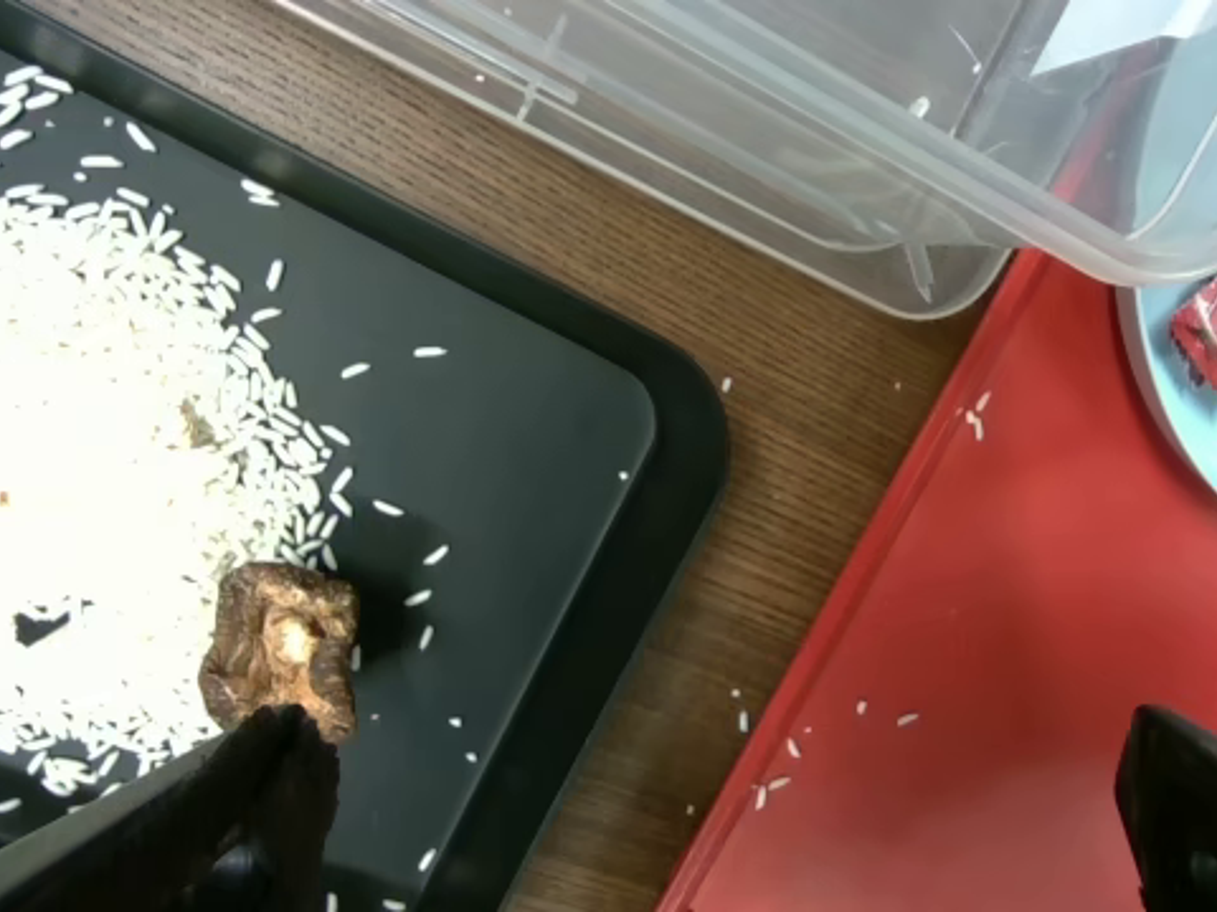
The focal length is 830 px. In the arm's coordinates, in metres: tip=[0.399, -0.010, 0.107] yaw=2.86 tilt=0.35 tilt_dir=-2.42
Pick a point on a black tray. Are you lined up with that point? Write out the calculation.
Black tray: at (523, 482)
Spot straight below the gripper: (634, 519)
Error right in the picture ≈ -0.027 m
Error up in the picture ≈ 0.010 m
Picture right, in the arm's axes = (cos(yaw), sin(yaw)) = (cos(2.86), sin(2.86)) = (-0.961, 0.278)
Picture up, in the arm's axes = (-sin(yaw), cos(yaw)) = (-0.278, -0.961)
Move = error right × picture right + error up × picture up = -0.027 × (-0.961, 0.278) + 0.010 × (-0.278, -0.961) = (0.023, -0.017) m
New position = tip + move = (0.399, -0.010) + (0.023, -0.017) = (0.422, -0.027) m
Distance to move = √(0.023² + (-0.017)²) = 0.029 m
Lined up (within 0.02 m)? 0.029 ≥ 0.02, so no
